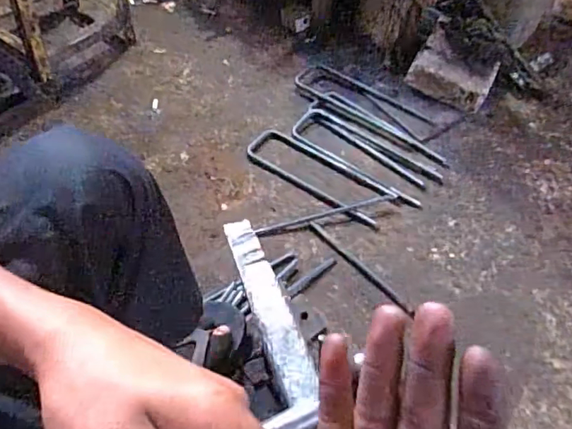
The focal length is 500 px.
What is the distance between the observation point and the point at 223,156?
120.3cm

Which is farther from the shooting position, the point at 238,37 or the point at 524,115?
the point at 238,37

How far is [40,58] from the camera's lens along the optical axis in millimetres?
1235

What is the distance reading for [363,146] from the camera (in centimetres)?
122.1

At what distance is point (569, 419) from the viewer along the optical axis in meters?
0.851

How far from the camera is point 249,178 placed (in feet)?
3.803

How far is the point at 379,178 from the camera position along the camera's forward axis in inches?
45.92

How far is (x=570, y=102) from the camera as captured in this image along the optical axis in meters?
1.327

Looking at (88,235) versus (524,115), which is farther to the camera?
(524,115)

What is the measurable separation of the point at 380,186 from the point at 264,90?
17.59 inches

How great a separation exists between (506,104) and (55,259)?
4.100 ft

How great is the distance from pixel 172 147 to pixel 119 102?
22.0cm

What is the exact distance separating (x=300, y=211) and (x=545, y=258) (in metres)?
0.526

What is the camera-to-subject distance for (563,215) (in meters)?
1.127

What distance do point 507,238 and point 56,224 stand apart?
3.182 feet

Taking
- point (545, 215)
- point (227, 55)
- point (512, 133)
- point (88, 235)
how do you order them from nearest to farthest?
point (88, 235) → point (545, 215) → point (512, 133) → point (227, 55)

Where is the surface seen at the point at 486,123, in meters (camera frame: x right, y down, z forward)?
(0.509, -0.232, 1.264)

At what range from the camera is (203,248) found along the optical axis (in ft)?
3.421

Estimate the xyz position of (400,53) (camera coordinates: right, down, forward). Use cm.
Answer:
(30.4, -42.8, 131.5)

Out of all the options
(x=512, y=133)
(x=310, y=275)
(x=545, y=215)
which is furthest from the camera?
(x=512, y=133)

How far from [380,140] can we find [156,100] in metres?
0.591

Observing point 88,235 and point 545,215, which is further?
point 545,215

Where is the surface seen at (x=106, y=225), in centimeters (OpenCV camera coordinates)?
(-12.7, 0.8, 34.7)
